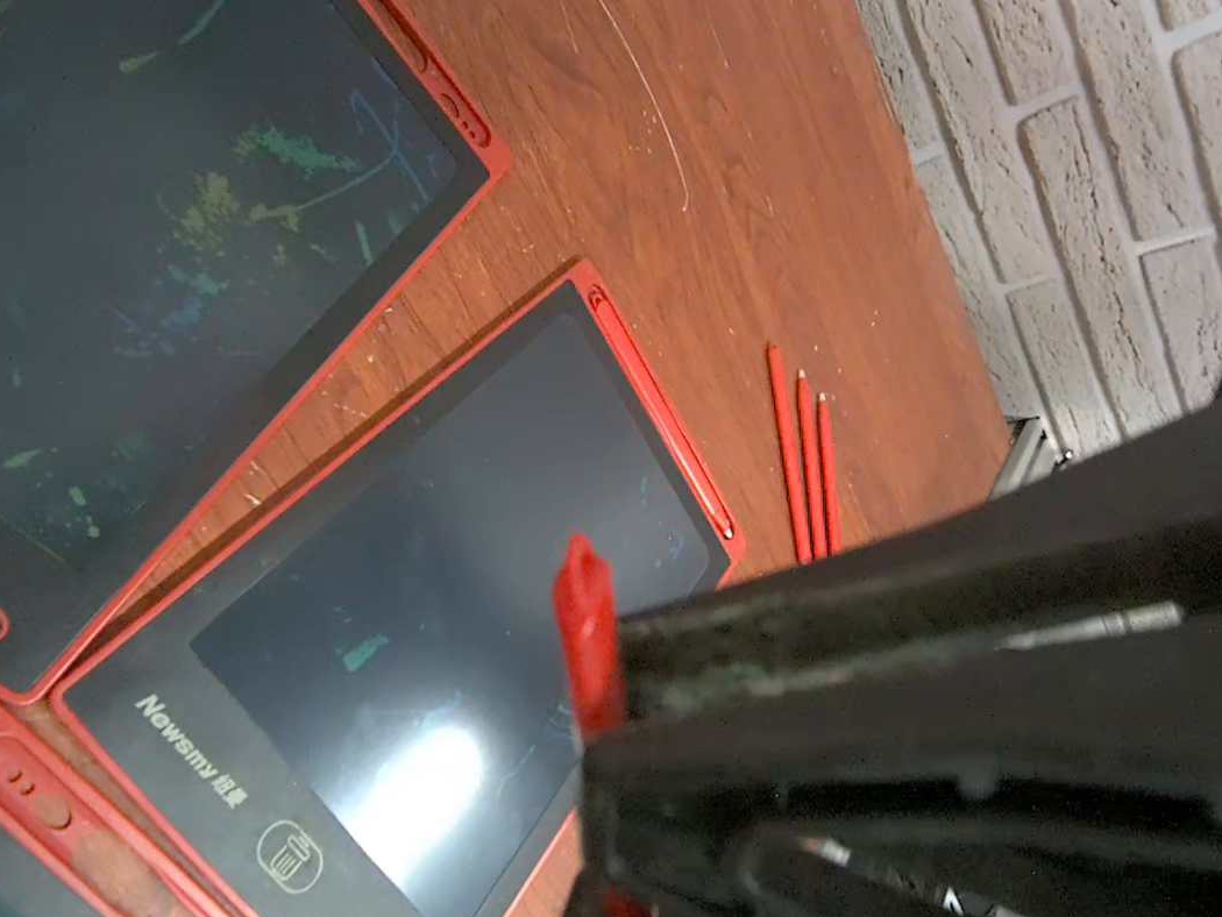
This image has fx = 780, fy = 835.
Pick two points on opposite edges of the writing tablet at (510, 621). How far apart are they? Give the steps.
Physical size ≈ 21.7 cm
Edges: (217, 887), (695, 455)
Size in the image = √((695 − 217)² + (887 − 455)²) = 644 px
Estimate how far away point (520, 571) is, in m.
0.276
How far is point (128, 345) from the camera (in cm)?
20.4
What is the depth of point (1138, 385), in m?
0.576
